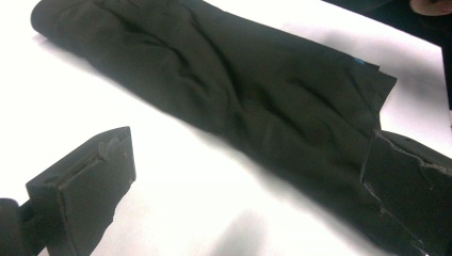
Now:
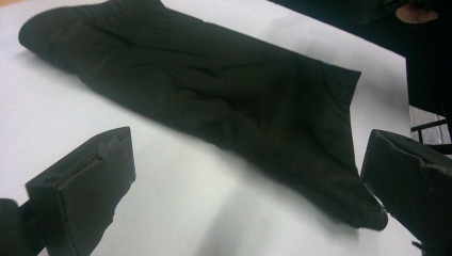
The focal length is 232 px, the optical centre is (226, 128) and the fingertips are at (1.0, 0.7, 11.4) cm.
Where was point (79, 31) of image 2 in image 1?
[88, 11]
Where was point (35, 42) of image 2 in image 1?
[46, 23]
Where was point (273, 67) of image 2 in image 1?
[295, 59]
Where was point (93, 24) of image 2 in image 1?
[103, 5]
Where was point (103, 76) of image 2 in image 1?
[111, 58]
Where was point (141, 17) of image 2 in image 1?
[154, 2]
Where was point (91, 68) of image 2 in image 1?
[99, 50]
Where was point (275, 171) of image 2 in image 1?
[287, 171]
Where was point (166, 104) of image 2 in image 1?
[172, 92]
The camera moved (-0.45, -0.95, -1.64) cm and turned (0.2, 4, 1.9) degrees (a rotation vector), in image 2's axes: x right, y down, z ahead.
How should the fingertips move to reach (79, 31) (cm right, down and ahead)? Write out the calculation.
Match in image 1: (88, 11)
Lens distortion: small
Corrected for the turn = (88, 11) rotated by (-0.2, -4, -1.9) degrees = (61, 12)
Disparity in y = 12 - 31 = -19 px
Pixels from centre = 12 - 128 = -116 px
Depth = (focal length * move down - pixels from centre * move ahead) / disparity = (232 * (-0.95) - (-116) * (-1.64)) / (-19) = (-220.4 - 190.24) / (-19) = -410.64 / (-19) = 21.6 cm
Right of the camera = (x - centre x) * depth / focal length = (79 - 226) * 21.6 / 232 = -13.7 cm
Down from the camera = (y - centre y) * depth / focal length = (31 - 128) * 21.6 / 232 = -9.0 cm
Offset = (right, down, depth) - fingertips = (-13.7, -9.0, 21.6) - (1.0, 0.7, 11.4) = (-14.7, -9.7, 10.2) cm
If I closed now, would that point be between the fingertips? no
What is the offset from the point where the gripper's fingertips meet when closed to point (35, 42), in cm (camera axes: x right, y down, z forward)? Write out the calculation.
Match in image 1: (46, 23)
Lens distortion: small
Corrected for the turn = (46, 23) rotated by (-0.2, -4, -1.9) degrees = (15, 24)
Disparity in x = 15 - 35 = -20 px
Pixels from centre = 15 - 226 = -211 px
Depth = (focal length * move right - pixels from centre * move ahead) / disparity = (232 * (-0.45) - (-211) * (-1.64)) / (-20) = (-104.4 - 346.04) / (-20) = -450.44 / (-20) = 22.5 cm
Right of the camera: about -18.7 cm
Down from the camera: about -8.4 cm
Offset = (right, down, depth) - fingertips = (-18.7, -8.4, 22.5) - (1.0, 0.7, 11.4) = (-19.7, -9.1, 11.1) cm
If I closed now, would that point be between the fingertips? no
